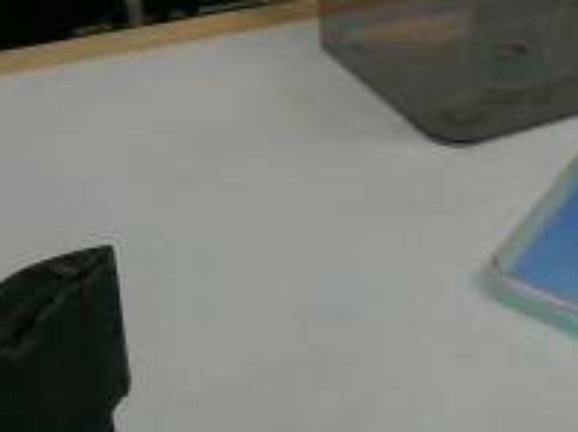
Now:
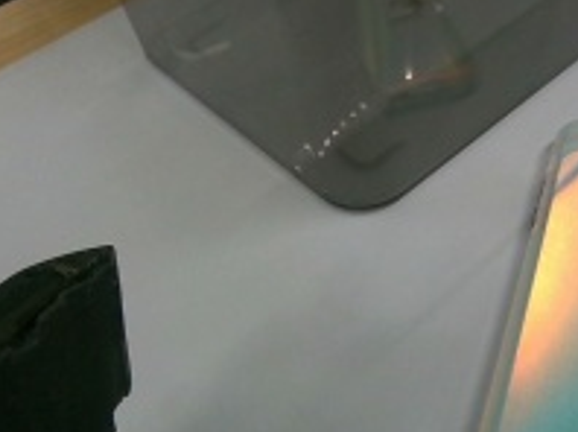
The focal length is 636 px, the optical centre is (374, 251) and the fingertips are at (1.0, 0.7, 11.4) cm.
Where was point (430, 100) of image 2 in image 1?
[515, 100]
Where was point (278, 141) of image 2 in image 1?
[402, 99]
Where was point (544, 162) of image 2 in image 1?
out of view
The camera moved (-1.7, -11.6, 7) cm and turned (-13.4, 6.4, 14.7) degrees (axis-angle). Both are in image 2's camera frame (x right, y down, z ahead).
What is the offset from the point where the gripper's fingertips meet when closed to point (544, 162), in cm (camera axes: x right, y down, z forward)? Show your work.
Same point in image 1: out of view, so can't triangulate
Depth by eye ≈ 24.0 cm
Right of the camera = (x - centre x) × depth / focal length = (544 - 374) × 24.0 / 636 = 6.4 cm
Down from the camera = (y - centre y) × depth / focal length = (162 - 251) × 24.0 / 636 = -3.4 cm
Offset = (right, down, depth) - fingertips = (6.4, -3.4, 24.0) - (1.0, 0.7, 11.4) = (5.4, -4.1, 12.6) cm
Would closing now pinch that exact spot? no
